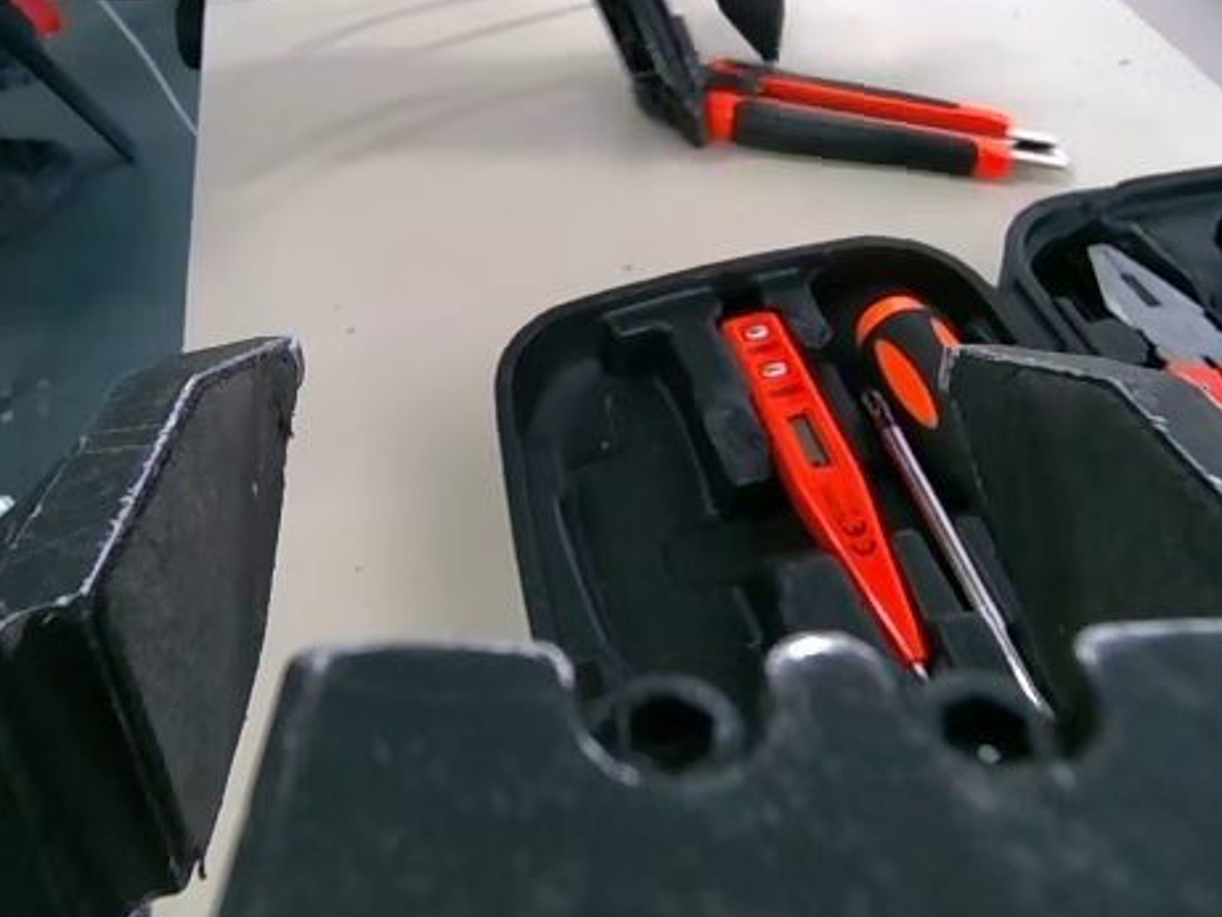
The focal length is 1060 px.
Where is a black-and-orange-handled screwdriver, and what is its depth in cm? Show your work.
Location: (817, 467)
Edges: (798, 511), (865, 477)
Apparent size = √((865 - 798)² + (511 - 477)²) = 75 px
Actual size ≈ 1.9 cm
Distance = focal length · actual size / apparent size = 1060 · 1.9 / 75 = 26.9 cm
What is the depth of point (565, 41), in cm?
43.1
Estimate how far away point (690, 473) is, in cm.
27.5
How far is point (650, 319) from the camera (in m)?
0.289
